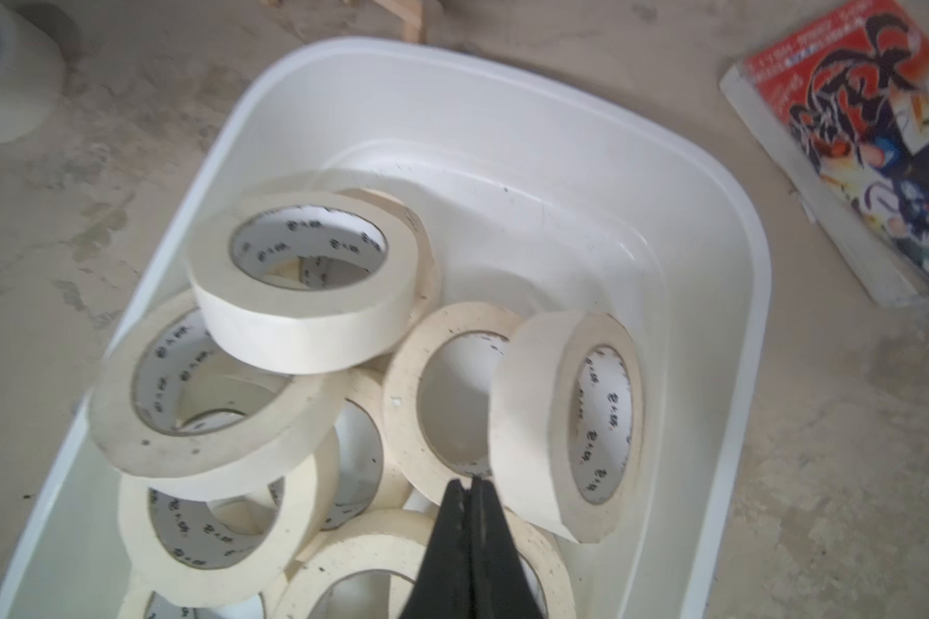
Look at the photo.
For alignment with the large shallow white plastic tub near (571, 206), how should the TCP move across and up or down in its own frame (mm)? 80 mm to the right, then 25 mm up
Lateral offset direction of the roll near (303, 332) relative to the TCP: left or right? Left
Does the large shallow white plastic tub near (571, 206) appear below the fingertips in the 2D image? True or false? False
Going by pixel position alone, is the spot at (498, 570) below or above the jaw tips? Below
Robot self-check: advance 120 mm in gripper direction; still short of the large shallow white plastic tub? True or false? True
